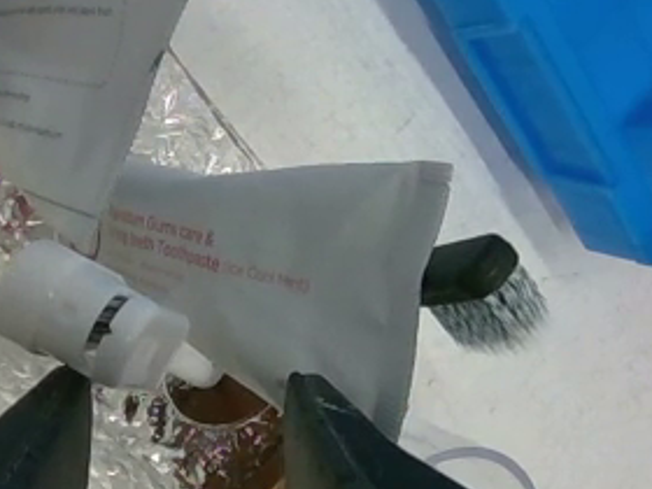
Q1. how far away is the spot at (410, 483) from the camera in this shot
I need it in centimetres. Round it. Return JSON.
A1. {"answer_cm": 10}

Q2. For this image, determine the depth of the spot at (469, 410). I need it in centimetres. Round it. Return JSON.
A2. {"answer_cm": 40}

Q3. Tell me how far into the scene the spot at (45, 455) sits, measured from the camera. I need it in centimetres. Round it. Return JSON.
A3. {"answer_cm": 10}

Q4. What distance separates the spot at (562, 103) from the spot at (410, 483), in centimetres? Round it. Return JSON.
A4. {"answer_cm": 24}

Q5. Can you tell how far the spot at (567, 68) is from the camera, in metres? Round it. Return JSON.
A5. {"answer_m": 0.31}

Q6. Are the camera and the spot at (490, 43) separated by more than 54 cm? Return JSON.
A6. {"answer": false}

